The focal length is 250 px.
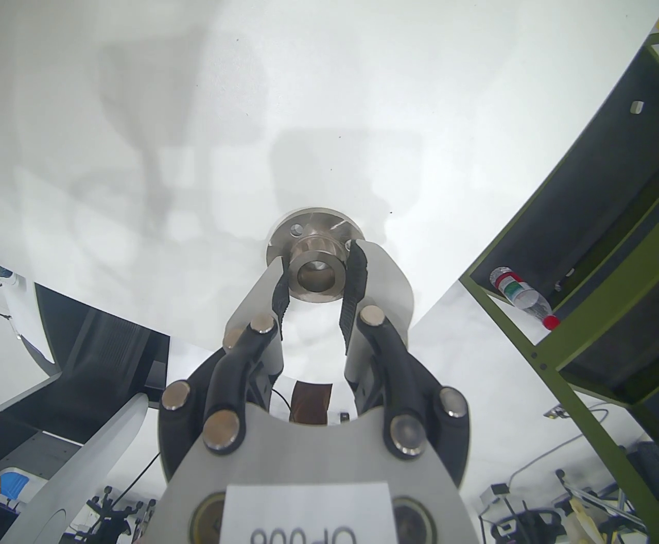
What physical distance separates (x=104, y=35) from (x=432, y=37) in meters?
0.135

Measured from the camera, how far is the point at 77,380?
1.806 feet

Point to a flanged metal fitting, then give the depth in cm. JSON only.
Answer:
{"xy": [309, 228], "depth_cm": 12.5}

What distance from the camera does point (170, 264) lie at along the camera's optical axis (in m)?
0.147

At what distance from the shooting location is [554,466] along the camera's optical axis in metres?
1.592

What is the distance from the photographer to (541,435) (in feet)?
4.517

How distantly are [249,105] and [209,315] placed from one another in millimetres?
127

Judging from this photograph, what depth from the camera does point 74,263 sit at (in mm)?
150

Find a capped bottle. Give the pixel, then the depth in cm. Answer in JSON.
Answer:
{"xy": [520, 295], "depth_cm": 61.3}

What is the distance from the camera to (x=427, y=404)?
0.219 ft

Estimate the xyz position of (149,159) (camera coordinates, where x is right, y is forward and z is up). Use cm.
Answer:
(-8.2, 11.8, 5.0)

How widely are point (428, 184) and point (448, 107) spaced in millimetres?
33

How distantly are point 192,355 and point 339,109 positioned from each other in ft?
2.044

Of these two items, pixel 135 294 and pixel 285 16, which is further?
pixel 135 294

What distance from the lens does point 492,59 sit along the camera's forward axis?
9.1cm

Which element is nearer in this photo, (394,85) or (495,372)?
(394,85)

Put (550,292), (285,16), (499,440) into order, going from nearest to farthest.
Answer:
(285,16) → (550,292) → (499,440)

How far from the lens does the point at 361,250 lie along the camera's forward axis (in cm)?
11.2

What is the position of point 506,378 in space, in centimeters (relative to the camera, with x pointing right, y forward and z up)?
(92.0, 112.4, -56.1)

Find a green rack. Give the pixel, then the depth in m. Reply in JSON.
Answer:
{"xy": [515, 334], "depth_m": 0.476}
